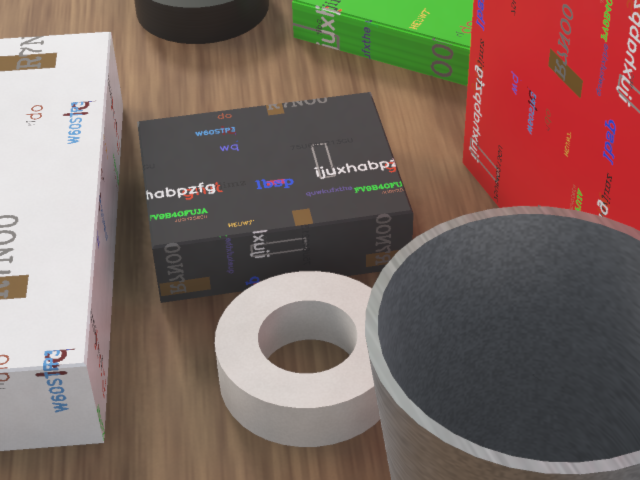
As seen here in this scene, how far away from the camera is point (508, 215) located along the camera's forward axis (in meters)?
0.318

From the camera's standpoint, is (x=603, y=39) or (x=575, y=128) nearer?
(x=603, y=39)

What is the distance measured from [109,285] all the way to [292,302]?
0.226 feet

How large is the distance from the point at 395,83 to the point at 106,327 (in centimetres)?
18.1

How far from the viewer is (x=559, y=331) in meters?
0.338

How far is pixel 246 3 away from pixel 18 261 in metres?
0.200

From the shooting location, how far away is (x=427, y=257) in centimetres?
31.5

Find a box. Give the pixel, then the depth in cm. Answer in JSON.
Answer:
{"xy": [271, 194], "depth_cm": 44.2}

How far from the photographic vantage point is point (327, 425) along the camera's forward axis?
38.8 centimetres

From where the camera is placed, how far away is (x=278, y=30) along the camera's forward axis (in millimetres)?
567

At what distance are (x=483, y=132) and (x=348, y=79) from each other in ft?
0.296

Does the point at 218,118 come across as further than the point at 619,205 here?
Yes

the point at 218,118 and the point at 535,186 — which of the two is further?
the point at 218,118

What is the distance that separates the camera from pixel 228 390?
0.397 meters

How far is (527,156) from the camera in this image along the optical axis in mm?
439

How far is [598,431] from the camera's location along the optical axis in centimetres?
34.8

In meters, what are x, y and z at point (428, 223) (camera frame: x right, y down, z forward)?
(0.040, -0.006, 0.470)

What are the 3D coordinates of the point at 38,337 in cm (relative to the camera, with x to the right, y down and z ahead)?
(-8.5, 2.9, 38.0)
